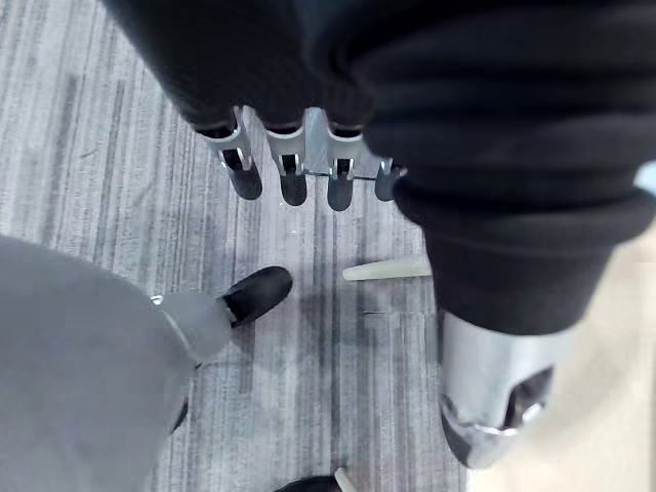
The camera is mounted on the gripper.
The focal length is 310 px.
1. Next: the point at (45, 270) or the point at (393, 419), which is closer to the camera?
point at (45, 270)
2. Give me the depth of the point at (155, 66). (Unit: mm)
66
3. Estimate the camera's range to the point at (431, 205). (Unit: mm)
58
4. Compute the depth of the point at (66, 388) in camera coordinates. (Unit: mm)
133
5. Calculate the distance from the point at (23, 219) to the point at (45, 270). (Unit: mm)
470
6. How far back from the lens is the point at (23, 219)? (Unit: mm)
467
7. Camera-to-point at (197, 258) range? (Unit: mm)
521
